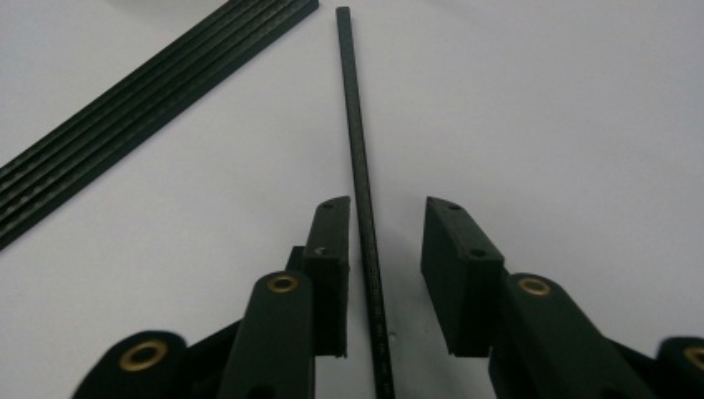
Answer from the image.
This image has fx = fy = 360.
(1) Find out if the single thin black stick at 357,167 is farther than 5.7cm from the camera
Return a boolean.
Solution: True
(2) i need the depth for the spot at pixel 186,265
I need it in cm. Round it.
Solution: 12cm.
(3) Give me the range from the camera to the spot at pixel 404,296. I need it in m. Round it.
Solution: 0.11m.
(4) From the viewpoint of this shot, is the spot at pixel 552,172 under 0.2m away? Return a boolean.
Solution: True
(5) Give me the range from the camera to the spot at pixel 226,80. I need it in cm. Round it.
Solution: 15cm.
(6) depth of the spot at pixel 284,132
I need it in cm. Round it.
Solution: 14cm.
